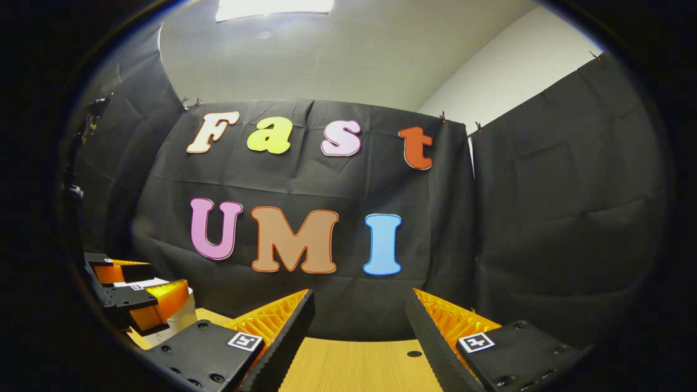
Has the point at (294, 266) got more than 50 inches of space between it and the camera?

no

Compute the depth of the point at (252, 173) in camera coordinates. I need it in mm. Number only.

885

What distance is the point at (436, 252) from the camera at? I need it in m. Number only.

0.812

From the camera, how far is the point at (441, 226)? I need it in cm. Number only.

85.8

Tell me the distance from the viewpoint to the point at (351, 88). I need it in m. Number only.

2.307

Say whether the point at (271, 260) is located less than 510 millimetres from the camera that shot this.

no

